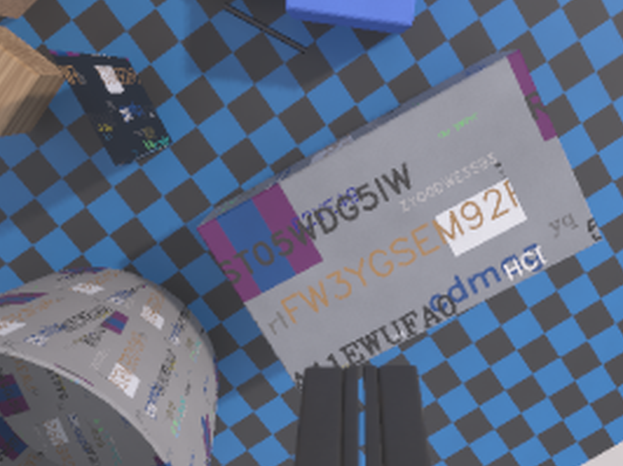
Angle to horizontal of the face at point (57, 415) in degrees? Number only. 0
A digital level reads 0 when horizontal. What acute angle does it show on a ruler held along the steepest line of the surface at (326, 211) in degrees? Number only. 0
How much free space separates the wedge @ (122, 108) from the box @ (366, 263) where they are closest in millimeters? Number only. 36
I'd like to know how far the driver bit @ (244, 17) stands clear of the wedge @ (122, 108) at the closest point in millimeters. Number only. 49
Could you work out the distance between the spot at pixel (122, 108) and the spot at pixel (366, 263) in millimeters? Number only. 116
